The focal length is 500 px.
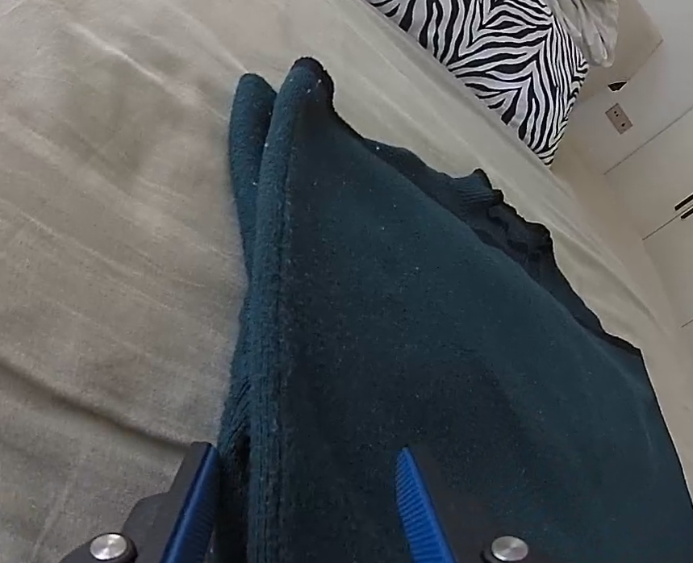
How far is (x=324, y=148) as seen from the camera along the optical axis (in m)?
0.221

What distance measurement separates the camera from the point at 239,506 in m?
0.113

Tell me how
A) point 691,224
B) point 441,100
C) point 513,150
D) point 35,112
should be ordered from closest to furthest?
point 35,112
point 441,100
point 513,150
point 691,224

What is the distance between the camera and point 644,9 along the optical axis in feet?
5.163

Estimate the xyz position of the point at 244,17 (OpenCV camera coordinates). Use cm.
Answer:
(-6.5, -17.9, 29.3)

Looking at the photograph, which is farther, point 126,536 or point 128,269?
point 128,269

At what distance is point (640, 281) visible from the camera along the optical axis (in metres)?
0.825

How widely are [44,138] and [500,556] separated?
0.166 meters

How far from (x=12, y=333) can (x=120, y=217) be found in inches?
2.16

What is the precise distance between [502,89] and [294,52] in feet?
1.707

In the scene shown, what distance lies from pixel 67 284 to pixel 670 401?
743 mm

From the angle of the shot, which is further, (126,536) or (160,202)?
(160,202)

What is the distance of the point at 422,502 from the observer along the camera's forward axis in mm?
91

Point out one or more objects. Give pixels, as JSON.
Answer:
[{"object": "folded sweater", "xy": [427, 330]}]

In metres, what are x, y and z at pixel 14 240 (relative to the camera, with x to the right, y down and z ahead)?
(-0.088, -0.013, 0.110)

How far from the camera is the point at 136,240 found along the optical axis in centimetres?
14.3

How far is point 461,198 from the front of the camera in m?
0.343

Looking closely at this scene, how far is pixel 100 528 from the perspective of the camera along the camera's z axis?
0.092 metres
